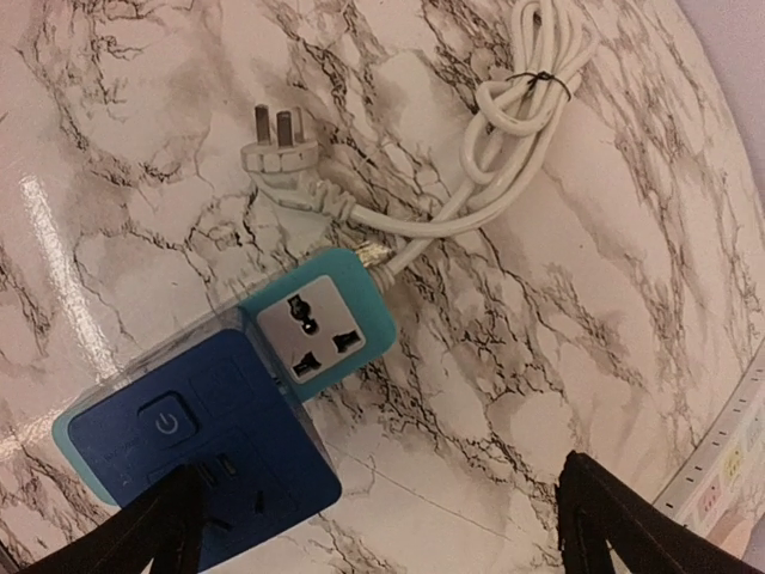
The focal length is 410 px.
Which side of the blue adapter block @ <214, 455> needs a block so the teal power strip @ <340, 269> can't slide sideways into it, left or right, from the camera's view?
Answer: right
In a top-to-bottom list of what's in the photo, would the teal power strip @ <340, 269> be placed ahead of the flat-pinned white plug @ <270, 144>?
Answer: no
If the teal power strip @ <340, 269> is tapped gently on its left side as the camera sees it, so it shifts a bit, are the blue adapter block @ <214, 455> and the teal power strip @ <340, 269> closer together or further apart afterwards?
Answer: further apart
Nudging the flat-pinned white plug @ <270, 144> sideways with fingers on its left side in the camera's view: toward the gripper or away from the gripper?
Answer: toward the gripper
